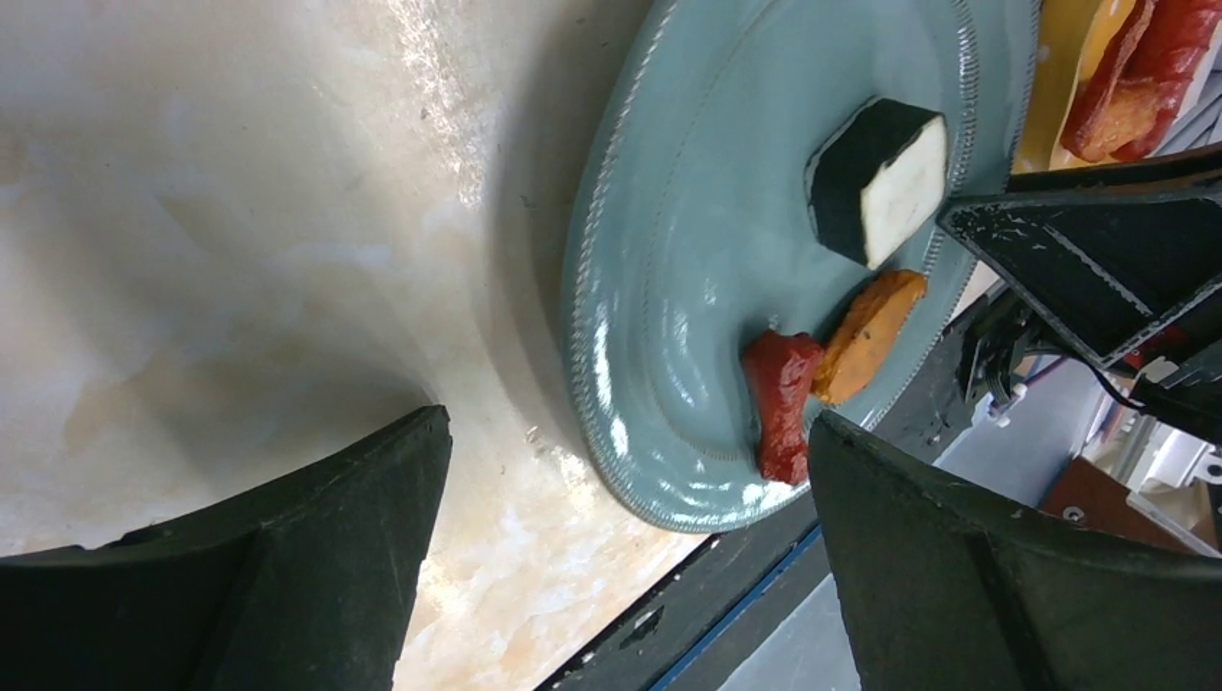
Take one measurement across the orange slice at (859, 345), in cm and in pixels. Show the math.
Real size ~ 6.1 cm
Edges: (826, 401), (905, 269)
Size in the image = sqrt((905 - 826)**2 + (401 - 269)**2) = 154 px
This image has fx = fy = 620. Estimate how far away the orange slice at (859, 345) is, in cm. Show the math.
Distance from the camera = focal length * real size / size in the image = 620 * 6.1 / 154 = 24.6 cm
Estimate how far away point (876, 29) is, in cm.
18.7
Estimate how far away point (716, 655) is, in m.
0.314
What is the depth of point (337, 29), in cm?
10.6
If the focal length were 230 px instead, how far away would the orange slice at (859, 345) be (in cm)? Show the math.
Distance from the camera = focal length * real size / size in the image = 230 * 6.1 / 154 = 9.1 cm
